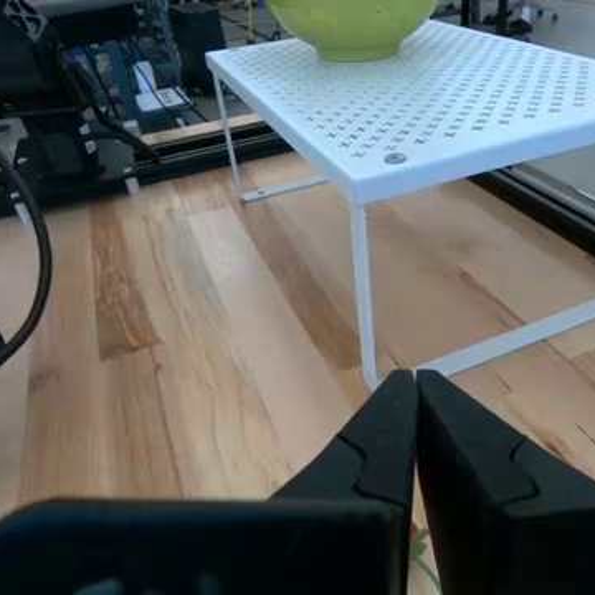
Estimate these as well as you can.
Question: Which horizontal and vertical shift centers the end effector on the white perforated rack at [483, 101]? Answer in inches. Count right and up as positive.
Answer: [2.1, 2.1]

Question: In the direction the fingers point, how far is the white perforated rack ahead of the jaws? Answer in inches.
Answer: 8.9

